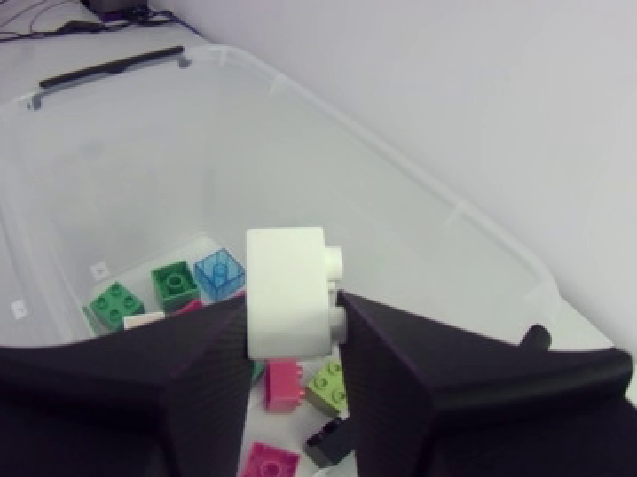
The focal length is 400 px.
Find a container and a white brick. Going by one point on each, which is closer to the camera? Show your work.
Container: pixel (107, 75), depth: about 23.1 cm
White brick: pixel (290, 291), depth: about 9.9 cm
Compare the depths: 9.9 < 23.1
Closer: white brick
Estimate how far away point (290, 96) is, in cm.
25.3
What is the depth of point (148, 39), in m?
0.725
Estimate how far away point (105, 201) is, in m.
0.280
